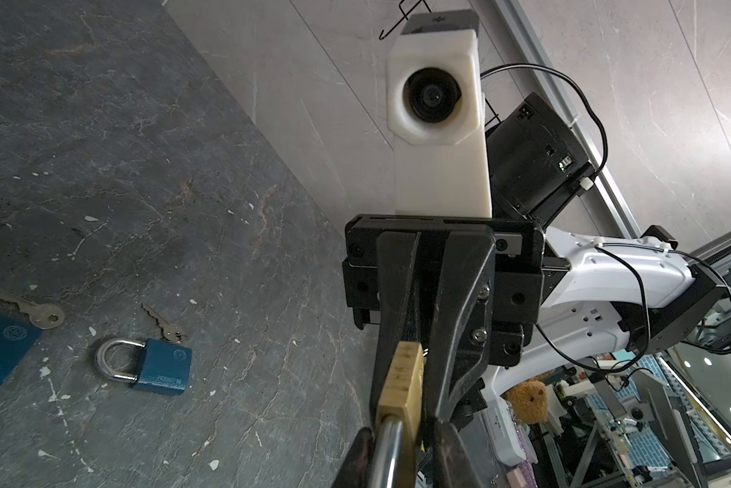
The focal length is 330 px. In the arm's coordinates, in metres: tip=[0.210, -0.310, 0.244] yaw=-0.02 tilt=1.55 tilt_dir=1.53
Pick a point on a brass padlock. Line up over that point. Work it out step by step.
Brass padlock: pixel (399, 383)
Where the gripper would land: below the picture
Error right in the picture ≈ -0.018 m
Error up in the picture ≈ 0.001 m
Picture right, in the arm's axes = (cos(yaw), sin(yaw)) = (cos(-0.02), sin(-0.02)) = (1.000, -0.020)
Picture up, in the arm's axes = (-sin(yaw), cos(yaw)) = (0.020, 1.000)
Move = error right * picture right + error up * picture up = -0.018 * (1.000, -0.020) + 0.001 * (0.020, 1.000) = (-0.018, 0.001) m
New position = tip + move = (0.210, -0.310) + (-0.018, 0.001) = (0.192, -0.309) m
Length of the move = sqrt((-0.018)^2 + 0.001^2) = 0.018 m
Lined up before the move (within 0.02 m)? 0.018 < 0.02, so yes
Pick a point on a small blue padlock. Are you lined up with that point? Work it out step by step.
Small blue padlock: pixel (161, 364)
Where the gripper would land: below the picture
Error right in the picture ≈ -0.050 m
Error up in the picture ≈ 0.137 m
Picture right, in the arm's axes = (cos(yaw), sin(yaw)) = (cos(-0.02), sin(-0.02)) = (1.000, -0.020)
Picture up, in the arm's axes = (-sin(yaw), cos(yaw)) = (0.020, 1.000)
Move = error right * picture right + error up * picture up = -0.050 * (1.000, -0.020) + 0.137 * (0.020, 1.000) = (-0.047, 0.138) m
New position = tip + move = (0.210, -0.310) + (-0.047, 0.138) = (0.163, -0.172) m
Length of the move = sqrt((-0.047)^2 + 0.138^2) = 0.146 m
Lined up (within 0.02 m)? 0.146 >= 0.02, so no
